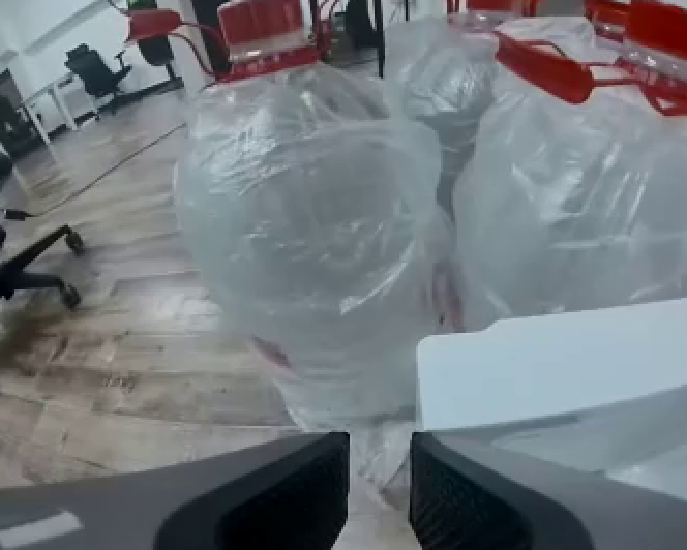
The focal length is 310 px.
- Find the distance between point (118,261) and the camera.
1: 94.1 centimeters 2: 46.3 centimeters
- 1: 94.1 centimeters
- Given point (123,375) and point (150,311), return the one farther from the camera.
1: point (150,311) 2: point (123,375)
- 1: point (150,311)
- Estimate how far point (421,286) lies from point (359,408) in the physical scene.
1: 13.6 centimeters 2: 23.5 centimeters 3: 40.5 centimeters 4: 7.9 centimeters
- 2: 23.5 centimeters
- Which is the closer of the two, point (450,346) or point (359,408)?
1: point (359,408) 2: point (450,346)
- 2: point (450,346)
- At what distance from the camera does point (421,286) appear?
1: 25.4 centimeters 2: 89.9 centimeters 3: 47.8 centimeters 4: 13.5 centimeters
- 1: 25.4 centimeters
